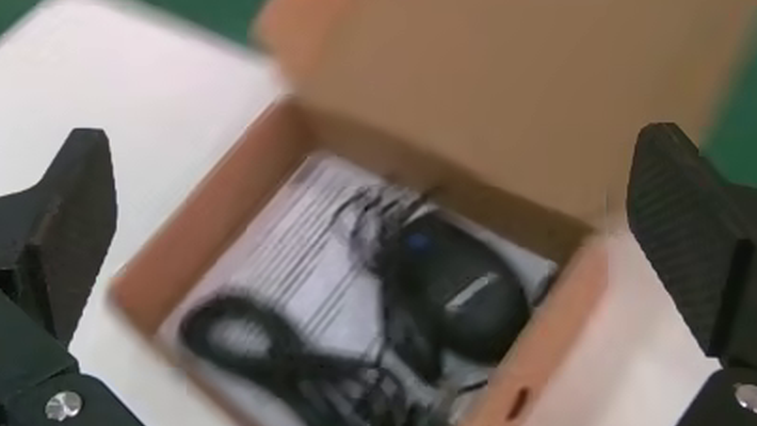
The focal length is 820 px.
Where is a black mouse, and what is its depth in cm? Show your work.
Position in the image: (458, 308)
Endpoints: (395, 349), (495, 249)
Span in the image = sqrt((495 - 395)^2 + (349 - 249)^2) = 141 px
Physical span ≈ 7.5 cm
Depth = focal length * physical span / span in the image = 820 * 7.5 / 141 = 43.6 cm
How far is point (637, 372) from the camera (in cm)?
40.8
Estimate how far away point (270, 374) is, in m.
0.45
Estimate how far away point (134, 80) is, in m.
0.70
